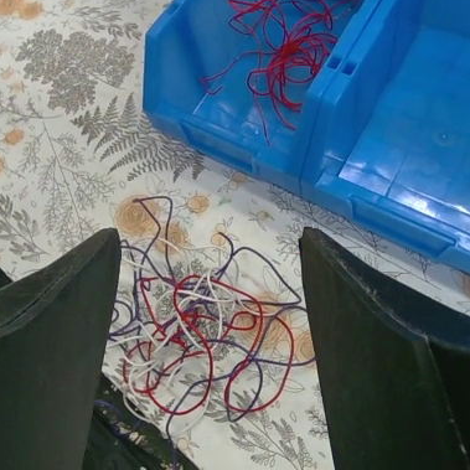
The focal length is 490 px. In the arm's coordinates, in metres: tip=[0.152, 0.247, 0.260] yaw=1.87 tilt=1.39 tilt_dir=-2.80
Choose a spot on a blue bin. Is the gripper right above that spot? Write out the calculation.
Blue bin: pixel (192, 41)
Where the gripper would land: (281, 364)
Gap right in the picture ≈ -0.053 m
Gap up in the picture ≈ 0.255 m
Picture right, in the arm's axes = (cos(yaw), sin(yaw)) = (cos(1.87), sin(1.87)) = (-0.295, 0.956)
Picture up, in the arm's axes = (-sin(yaw), cos(yaw)) = (-0.956, -0.295)
Move = gap right · picture right + gap up · picture up = -0.053 · (-0.295, 0.956) + 0.255 · (-0.956, -0.295) = (-0.228, -0.126) m
Goal = tip + move = (0.152, 0.247) + (-0.228, -0.126) = (-0.076, 0.121) m
Length of the move = √((-0.228)² + (-0.126)²) = 0.260 m
Lined up (within 0.02 m)? 0.260 ≥ 0.02, so no
